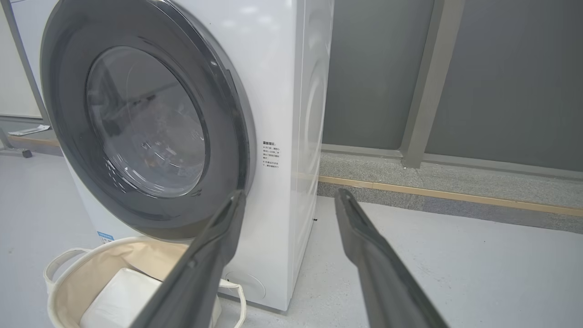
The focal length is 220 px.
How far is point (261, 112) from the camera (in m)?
0.375
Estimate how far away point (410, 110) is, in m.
1.168
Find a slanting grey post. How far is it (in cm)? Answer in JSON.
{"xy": [425, 91], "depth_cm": 105.4}
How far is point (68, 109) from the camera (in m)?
0.461
